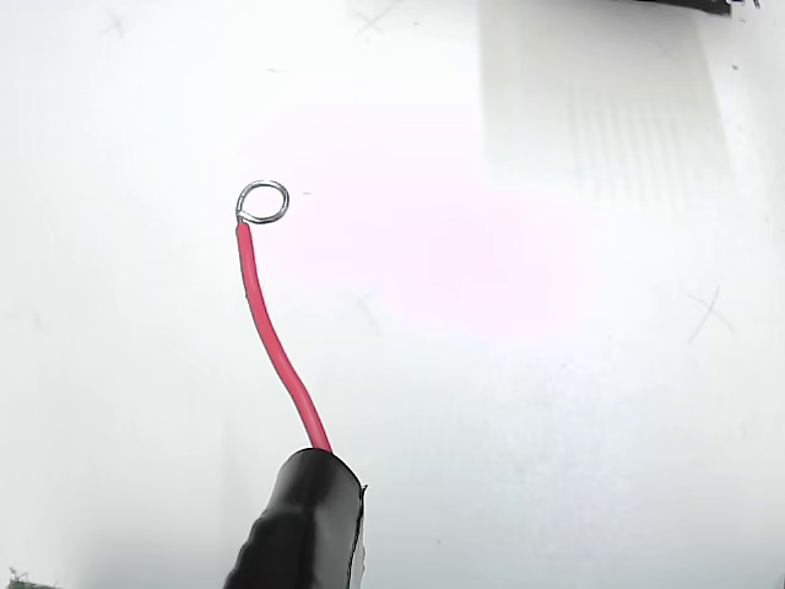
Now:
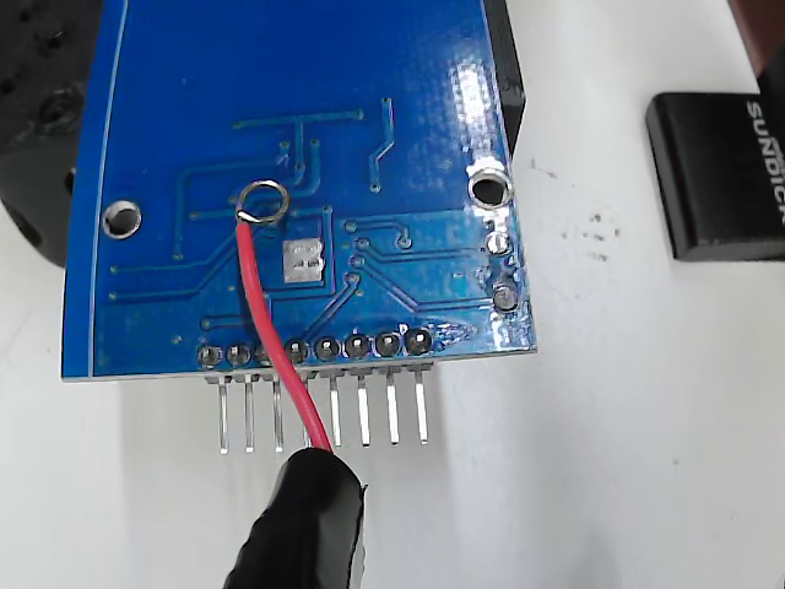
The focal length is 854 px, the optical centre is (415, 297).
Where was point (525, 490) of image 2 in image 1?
[763, 152]
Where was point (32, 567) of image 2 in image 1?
[397, 154]
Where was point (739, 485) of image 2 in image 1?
out of view
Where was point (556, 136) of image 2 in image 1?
out of view
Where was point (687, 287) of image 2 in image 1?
out of view
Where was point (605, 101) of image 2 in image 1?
out of view
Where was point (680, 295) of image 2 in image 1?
out of view
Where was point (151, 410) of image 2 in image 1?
[512, 65]
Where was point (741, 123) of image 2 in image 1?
out of view
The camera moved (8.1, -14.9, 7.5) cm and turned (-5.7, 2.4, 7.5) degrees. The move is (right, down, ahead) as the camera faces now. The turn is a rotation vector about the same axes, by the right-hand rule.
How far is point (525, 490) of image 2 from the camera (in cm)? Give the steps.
In image 1: (763, 152)
Lens distortion: too large to triangulate
Depth by eye ≈ 21.1 cm
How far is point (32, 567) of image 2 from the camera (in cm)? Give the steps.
In image 1: (397, 154)
Lens distortion: too large to triangulate
Depth by eye ≈ 20.0 cm
